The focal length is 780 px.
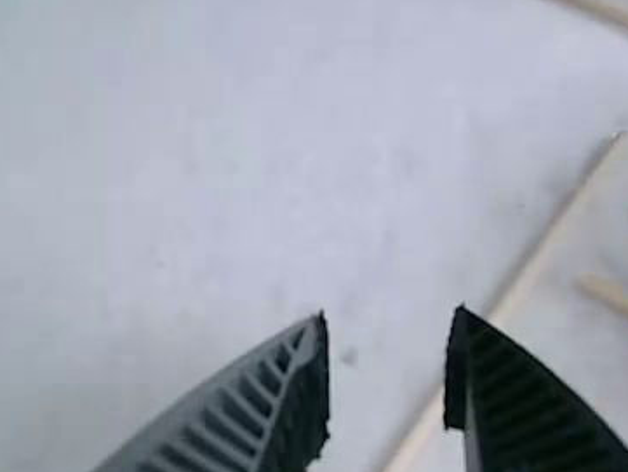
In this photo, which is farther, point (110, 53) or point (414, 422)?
point (110, 53)

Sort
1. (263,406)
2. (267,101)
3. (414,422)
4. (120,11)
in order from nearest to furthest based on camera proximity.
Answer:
(263,406), (414,422), (267,101), (120,11)

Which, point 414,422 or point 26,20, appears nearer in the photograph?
point 414,422

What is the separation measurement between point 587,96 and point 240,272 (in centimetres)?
12.3

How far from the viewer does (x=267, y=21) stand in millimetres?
293

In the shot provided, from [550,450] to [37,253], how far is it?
19.7cm

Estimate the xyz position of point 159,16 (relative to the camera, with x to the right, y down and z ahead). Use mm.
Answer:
(-60, -85, 307)

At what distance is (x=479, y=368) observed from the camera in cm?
12.0

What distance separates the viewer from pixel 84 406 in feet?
0.74

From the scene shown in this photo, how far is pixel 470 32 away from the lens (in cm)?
27.0

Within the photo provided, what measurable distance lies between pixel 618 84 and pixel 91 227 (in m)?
0.17

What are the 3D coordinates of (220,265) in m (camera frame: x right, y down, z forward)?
(-0.028, 0.009, 0.240)

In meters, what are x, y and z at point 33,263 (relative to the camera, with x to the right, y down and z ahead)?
(-0.087, 0.008, 0.254)

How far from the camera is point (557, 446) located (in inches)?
3.95

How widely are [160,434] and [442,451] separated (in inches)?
4.43

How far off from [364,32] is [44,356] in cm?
15.1

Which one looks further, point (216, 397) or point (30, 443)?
point (30, 443)

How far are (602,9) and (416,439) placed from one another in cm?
16.2

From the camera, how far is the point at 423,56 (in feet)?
0.88

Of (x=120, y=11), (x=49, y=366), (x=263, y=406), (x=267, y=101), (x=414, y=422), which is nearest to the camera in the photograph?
(x=263, y=406)

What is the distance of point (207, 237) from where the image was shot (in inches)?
9.68

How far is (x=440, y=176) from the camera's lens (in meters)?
0.24

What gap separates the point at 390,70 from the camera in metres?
0.27
